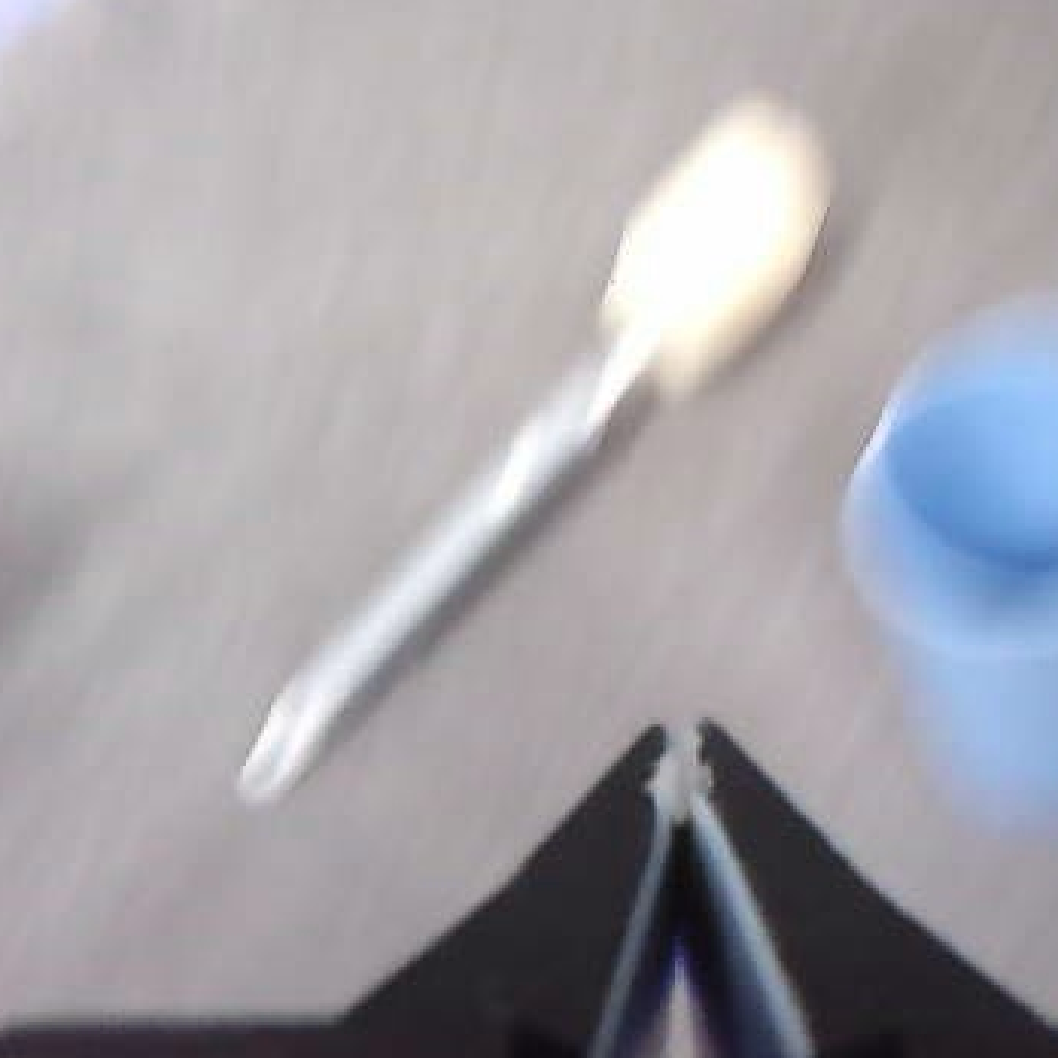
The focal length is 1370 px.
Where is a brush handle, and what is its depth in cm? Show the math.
Location: (560, 436)
Opposite edges: (240, 790), (638, 350)
Size in the image = √((638 - 240)² + (790 - 350)²) = 593 px
True size ≈ 20.6 cm
Distance = focal length × true size / size in the image = 1370 × 20.6 / 593 = 47.6 cm
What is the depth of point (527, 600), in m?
0.472
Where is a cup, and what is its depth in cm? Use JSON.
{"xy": [1047, 469], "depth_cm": 36.7}
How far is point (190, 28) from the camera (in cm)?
80.4
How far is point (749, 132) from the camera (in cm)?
63.1
